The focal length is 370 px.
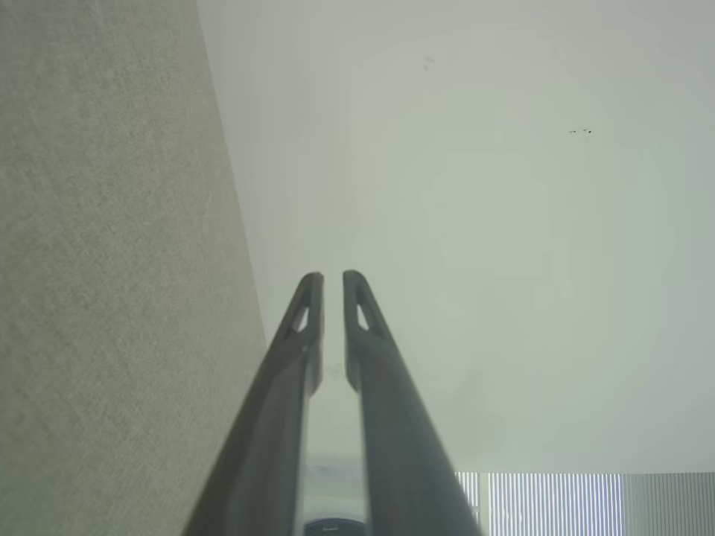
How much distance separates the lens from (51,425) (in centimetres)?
15.9

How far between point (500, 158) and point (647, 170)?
239 mm

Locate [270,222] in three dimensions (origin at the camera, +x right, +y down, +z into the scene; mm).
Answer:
(-159, -83, 660)

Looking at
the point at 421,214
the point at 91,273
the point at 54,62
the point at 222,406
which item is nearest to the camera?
the point at 54,62

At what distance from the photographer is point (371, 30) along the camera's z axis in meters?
0.487

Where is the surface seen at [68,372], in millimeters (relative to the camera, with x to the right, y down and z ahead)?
(-136, 49, 166)

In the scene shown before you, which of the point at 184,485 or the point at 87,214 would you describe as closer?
the point at 87,214

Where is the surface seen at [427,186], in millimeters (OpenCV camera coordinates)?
(113, -135, 598)

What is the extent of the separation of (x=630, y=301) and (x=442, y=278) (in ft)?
1.188

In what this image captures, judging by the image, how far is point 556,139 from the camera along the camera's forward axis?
55.7 centimetres

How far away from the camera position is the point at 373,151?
1.882ft

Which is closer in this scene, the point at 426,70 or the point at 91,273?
the point at 91,273

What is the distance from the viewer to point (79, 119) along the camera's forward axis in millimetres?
162

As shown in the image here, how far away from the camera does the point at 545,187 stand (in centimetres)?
59.4

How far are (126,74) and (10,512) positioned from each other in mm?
217

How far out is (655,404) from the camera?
81.2 centimetres

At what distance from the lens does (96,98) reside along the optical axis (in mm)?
171

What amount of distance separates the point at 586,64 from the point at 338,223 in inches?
17.23

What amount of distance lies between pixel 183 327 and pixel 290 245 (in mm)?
427

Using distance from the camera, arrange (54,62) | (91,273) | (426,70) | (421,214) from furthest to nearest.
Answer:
(421,214), (426,70), (91,273), (54,62)

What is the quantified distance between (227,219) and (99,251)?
16.3cm

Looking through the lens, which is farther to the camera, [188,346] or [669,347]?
[669,347]

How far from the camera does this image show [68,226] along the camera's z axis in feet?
0.526
